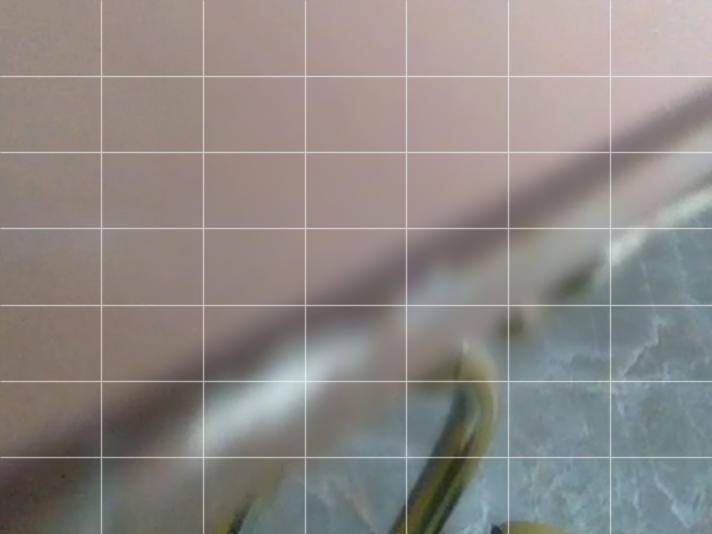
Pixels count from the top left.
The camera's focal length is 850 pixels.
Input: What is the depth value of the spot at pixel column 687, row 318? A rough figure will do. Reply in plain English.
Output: In this image, the depth of the spot at pixel column 687, row 318 is roughly 19 centimeters.
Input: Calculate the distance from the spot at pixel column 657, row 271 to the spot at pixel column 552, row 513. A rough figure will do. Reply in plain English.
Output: The straight-line distance between the spot at pixel column 657, row 271 and the spot at pixel column 552, row 513 is 7 centimeters.
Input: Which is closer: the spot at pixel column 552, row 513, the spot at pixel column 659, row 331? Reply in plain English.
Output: Looking at the spot at pixel column 552, row 513 and the spot at pixel column 659, row 331, the camera sits closer to the spot at pixel column 552, row 513.
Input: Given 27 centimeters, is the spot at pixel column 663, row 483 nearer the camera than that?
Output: yes
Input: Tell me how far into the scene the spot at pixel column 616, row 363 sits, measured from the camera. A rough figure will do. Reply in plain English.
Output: Seen from the camera, the spot at pixel column 616, row 363 lies at a depth of 17 centimeters.
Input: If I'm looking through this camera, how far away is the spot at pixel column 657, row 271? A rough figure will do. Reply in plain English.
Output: Looking through the camera, the spot at pixel column 657, row 271 is about 19 centimeters away.
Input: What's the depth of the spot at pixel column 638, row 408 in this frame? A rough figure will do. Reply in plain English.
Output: From the look of it, the spot at pixel column 638, row 408 is 18 centimeters from the camera.
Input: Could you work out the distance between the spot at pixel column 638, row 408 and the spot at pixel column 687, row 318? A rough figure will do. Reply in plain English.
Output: In the real scene, the spot at pixel column 638, row 408 and the spot at pixel column 687, row 318 are separated by 3 centimeters, point to point.
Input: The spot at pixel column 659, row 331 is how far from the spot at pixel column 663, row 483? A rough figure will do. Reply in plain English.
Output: The segment joining the spot at pixel column 663, row 483 and the spot at pixel column 659, row 331 has a length of 3 centimeters.
